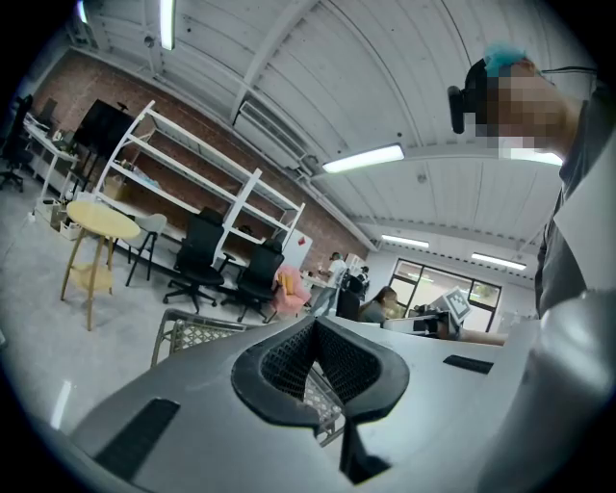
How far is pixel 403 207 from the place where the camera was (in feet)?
8.75

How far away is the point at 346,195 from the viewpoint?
3406mm

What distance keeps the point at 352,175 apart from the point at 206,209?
8.294ft

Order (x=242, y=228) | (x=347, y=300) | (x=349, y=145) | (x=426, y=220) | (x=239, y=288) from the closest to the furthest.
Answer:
(x=347, y=300)
(x=239, y=288)
(x=349, y=145)
(x=242, y=228)
(x=426, y=220)

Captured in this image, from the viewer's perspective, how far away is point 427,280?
3.87m

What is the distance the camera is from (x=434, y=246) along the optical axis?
3.39m

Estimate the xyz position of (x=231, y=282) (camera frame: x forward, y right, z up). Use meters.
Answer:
(2.177, -1.291, -0.614)

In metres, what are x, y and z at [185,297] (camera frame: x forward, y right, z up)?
(1.395, -1.522, -0.632)

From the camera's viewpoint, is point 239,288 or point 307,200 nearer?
point 239,288

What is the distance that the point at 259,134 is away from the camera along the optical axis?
2.02m

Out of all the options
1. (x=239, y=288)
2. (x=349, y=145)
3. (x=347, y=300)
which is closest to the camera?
(x=347, y=300)

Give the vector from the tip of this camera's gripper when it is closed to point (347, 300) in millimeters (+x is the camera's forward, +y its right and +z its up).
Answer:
(1232, 358, -490)

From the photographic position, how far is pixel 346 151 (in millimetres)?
2074

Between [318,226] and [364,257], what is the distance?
8.899ft

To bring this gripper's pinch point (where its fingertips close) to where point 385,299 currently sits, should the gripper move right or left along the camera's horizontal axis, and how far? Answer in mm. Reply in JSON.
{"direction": "right", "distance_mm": 723}

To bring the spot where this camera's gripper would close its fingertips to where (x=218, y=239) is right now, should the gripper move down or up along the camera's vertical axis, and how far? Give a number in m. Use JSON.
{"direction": "up", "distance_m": 0.135}

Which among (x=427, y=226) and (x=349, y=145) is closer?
(x=349, y=145)

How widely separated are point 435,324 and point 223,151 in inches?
126.87

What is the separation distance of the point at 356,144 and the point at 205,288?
3.12 meters

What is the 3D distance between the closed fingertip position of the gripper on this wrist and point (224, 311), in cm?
205.6

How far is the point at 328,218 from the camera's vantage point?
3.97 meters

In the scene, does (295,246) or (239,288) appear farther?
(295,246)

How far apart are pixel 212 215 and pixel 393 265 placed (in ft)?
17.58

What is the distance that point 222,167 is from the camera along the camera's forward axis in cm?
213.2

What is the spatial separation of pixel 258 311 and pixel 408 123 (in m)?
3.06

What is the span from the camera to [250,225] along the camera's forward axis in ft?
8.96

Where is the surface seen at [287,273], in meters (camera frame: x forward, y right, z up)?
(2.505, -0.403, -0.505)
